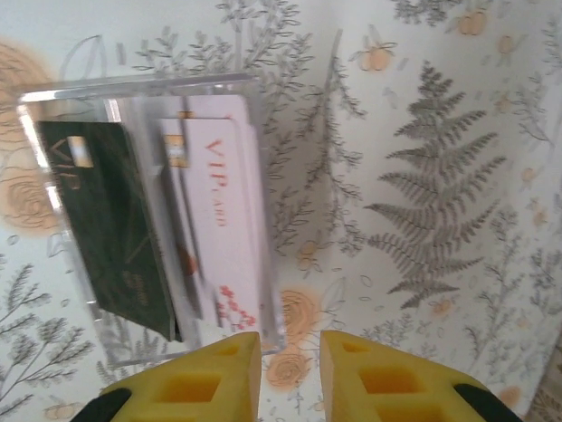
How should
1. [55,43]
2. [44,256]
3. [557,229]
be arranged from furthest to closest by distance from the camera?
[557,229] → [44,256] → [55,43]

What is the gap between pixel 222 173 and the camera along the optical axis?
11.5 cm

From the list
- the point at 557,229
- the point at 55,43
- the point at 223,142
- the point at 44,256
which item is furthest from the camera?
the point at 557,229

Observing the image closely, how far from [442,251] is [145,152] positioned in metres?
0.199

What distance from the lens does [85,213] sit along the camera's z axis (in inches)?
5.38

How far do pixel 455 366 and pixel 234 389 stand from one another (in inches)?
11.22

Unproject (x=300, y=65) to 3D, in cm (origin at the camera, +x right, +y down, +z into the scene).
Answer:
(0.9, -6.8, 16.4)

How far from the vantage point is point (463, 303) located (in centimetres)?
25.9

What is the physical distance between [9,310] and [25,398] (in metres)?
0.054

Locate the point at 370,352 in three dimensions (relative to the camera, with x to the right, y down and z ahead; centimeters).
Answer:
(1.9, 3.1, 7.6)

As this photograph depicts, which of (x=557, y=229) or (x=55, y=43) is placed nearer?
(x=55, y=43)

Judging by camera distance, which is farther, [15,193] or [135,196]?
[15,193]

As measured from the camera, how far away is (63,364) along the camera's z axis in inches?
7.11

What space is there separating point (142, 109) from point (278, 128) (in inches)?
2.98

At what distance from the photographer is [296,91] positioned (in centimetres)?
16.7

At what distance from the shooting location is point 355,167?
19.1 centimetres

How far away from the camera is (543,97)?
21.4 cm

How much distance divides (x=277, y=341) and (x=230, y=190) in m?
0.062

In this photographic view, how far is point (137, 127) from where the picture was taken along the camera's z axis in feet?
0.351

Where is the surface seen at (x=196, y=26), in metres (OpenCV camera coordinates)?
(-0.035, -0.076, 0.146)

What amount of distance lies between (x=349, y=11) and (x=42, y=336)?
214mm

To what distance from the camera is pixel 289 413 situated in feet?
0.800

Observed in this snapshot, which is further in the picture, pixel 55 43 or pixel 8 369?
pixel 8 369
